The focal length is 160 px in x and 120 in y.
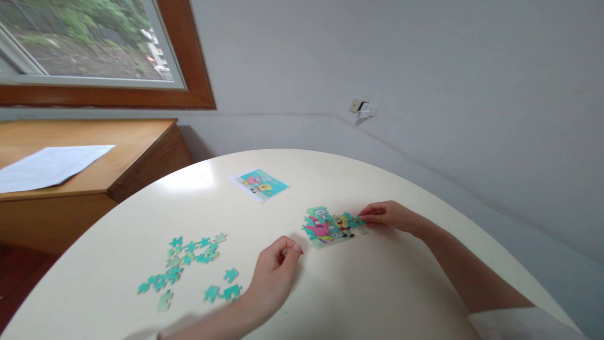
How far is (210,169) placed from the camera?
1.442ft

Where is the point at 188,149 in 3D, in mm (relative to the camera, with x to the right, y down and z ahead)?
(-772, -181, 980)

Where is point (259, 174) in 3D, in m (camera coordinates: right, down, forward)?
(-0.128, 0.016, 0.454)

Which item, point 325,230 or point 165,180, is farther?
point 165,180

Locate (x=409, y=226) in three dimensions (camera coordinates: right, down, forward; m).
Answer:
(0.180, 0.129, 0.298)

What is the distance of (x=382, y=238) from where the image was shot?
33.8 cm

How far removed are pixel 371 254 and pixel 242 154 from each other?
0.480 metres

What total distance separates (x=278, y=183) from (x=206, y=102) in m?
0.908

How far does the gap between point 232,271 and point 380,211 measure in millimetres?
309

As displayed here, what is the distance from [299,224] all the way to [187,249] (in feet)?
0.680

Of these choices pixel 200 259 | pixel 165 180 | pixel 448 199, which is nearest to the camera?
pixel 200 259

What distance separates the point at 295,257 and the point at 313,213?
14.8 centimetres

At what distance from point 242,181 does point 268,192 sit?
0.285 feet

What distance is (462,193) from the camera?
1.912ft

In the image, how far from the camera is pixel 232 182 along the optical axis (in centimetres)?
40.7

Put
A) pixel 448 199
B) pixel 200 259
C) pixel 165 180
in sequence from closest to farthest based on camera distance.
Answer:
pixel 200 259, pixel 165 180, pixel 448 199

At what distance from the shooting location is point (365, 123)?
977 millimetres

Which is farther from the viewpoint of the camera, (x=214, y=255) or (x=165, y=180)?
(x=165, y=180)

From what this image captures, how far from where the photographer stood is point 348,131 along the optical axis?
3.525 feet

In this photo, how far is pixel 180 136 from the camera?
0.867m

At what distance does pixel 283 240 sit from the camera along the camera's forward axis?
0.773 feet

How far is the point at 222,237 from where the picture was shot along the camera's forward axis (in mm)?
276
